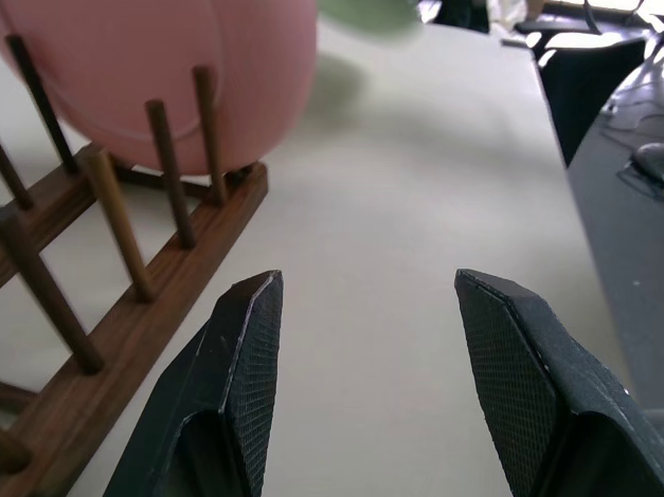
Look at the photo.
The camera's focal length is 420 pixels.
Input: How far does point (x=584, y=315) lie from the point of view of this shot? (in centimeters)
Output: Approx. 22.6 centimeters.
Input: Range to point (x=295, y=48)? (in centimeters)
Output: Approx. 19.6 centimeters.
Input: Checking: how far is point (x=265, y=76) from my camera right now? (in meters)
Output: Approx. 0.201 meters.
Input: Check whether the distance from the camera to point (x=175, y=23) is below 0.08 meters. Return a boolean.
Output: False
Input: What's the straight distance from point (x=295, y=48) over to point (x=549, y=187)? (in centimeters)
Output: Approx. 22.1 centimeters.
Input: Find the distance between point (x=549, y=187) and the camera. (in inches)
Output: Approx. 12.3 inches.
